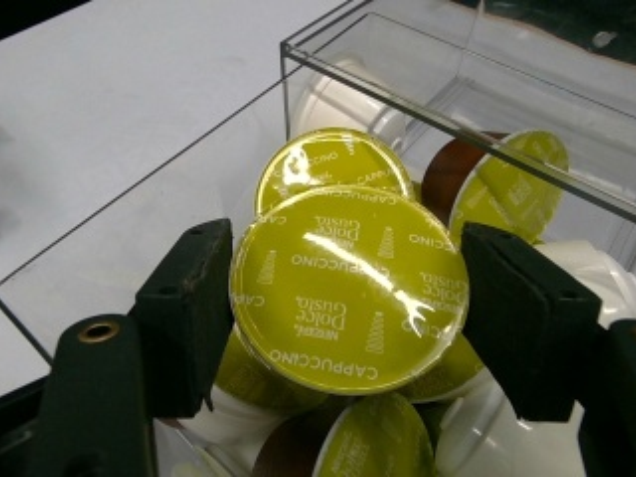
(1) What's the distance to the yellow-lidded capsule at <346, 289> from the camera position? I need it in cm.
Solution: 9 centimetres.
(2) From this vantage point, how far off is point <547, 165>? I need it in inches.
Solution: 5 inches.
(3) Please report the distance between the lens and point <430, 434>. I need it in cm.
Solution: 12 centimetres.
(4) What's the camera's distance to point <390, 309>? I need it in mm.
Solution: 87 millimetres.
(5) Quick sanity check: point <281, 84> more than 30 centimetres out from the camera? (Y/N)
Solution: N.
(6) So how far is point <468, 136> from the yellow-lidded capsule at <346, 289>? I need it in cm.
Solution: 7 centimetres.
